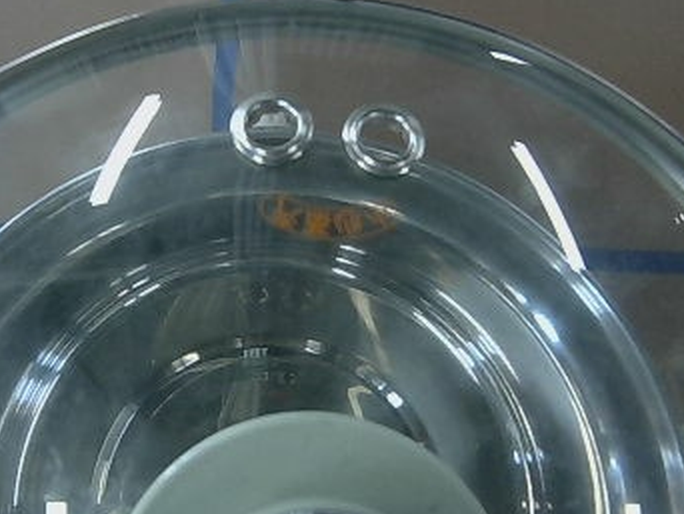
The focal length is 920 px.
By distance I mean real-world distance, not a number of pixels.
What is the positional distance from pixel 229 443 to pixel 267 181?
7.2 centimetres

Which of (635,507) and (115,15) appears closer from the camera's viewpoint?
(635,507)

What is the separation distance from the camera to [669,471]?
0.687 ft

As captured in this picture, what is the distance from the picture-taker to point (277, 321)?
0.22 m

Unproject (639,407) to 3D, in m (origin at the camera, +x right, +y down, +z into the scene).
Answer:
(0.065, 0.033, 0.210)

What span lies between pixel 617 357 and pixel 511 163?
0.161 ft

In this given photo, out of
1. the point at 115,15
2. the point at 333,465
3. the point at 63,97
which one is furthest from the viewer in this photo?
the point at 115,15

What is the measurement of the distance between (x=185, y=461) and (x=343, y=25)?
10.6cm

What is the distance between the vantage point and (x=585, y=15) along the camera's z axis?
0.44m

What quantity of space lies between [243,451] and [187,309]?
0.06m

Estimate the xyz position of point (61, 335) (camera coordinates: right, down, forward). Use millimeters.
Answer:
(-65, 18, 211)

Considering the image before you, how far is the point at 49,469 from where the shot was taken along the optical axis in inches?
8.19

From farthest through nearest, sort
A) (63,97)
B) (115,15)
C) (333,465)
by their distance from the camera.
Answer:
(115,15)
(63,97)
(333,465)

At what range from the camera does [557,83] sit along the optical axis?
215mm

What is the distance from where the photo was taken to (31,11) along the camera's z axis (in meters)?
0.42

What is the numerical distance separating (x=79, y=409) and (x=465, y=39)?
0.405ft

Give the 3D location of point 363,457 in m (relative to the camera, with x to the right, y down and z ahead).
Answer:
(0.004, 0.035, 0.162)

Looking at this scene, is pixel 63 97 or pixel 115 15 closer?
pixel 63 97

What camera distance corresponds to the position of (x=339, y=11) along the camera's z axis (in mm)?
212

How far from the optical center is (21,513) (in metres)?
0.20

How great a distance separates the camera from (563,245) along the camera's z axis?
0.693 ft

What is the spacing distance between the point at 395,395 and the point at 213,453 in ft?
0.22

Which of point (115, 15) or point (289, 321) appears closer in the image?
point (289, 321)
